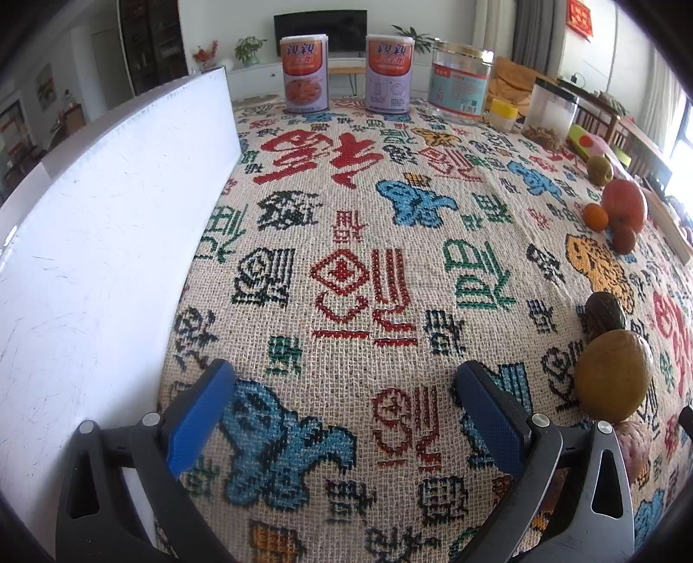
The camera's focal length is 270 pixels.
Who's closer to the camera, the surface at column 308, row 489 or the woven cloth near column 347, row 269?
the surface at column 308, row 489

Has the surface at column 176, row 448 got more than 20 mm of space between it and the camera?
yes

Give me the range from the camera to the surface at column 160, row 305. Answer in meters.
about 0.113 m

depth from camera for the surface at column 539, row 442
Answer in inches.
about 2.0 in

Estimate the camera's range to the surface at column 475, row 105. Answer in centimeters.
about 27.8 cm

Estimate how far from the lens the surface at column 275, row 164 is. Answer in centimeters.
about 21.9 cm

